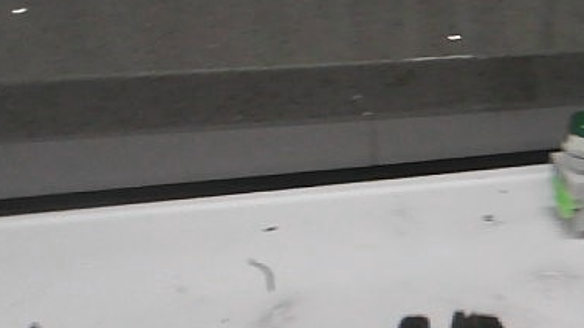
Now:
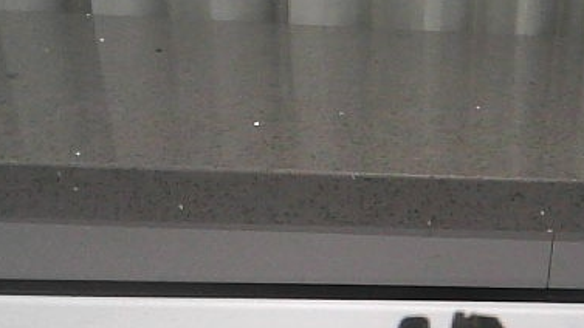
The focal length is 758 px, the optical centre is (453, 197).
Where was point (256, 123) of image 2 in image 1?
[17, 9]
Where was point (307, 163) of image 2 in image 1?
[86, 64]
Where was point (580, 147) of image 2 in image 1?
[392, 15]
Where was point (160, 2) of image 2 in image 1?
out of view
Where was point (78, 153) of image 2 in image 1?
out of view
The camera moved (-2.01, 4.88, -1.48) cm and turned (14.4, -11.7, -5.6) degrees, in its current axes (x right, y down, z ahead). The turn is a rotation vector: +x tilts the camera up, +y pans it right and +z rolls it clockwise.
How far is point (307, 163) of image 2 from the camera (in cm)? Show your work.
Match in image 1: (86, 64)
Lens distortion: small
With the camera's turn undone = (86, 64) rotated by (-14.4, 11.7, 5.6) degrees = (271, 234)
Parallax in y = 234 - 163 = 71 px
Pixels from centre = 234 - 197 = 37 px
Depth = (focal length * move down - pixels from centre * move ahead) / parallax = (758 * 4.88 - 37 * (-1.48)) / 71 = (3699.04 - (-54.76)) / 71 = 3753.8 / 71 = 52.9 cm
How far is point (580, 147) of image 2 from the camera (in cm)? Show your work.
Match in image 1: (392, 15)
Lens distortion: small
With the camera's turn undone = (392, 15) rotated by (-14.4, 11.7, 5.6) degrees = (556, 211)
Parallax in y = 211 - 147 = 64 px
Pixels from centre = 211 - 197 = 14 px
Depth = (focal length * move down - pixels from centre * move ahead) / parallax = (758 * 4.88 - 14 * (-1.48)) / 64 = (3699.04 - (-20.72)) / 64 = 3719.76 / 64 = 58.1 cm
